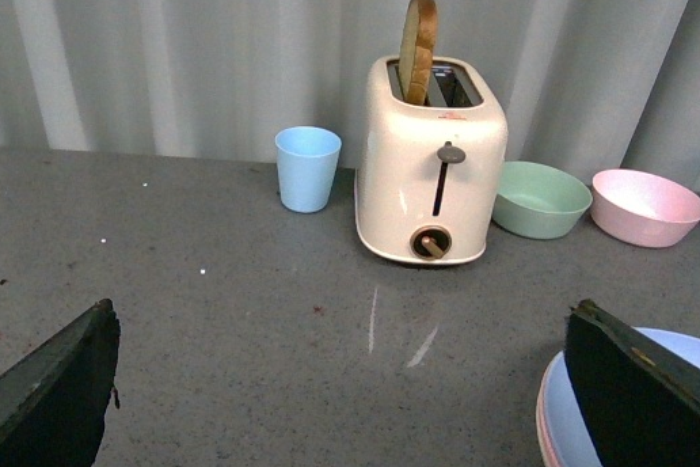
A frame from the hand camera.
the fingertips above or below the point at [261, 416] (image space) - Above
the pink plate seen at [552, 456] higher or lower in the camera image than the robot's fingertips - Lower
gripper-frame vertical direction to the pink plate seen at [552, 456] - Down
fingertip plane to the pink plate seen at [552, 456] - 0.141 metres
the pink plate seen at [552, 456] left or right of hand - Right
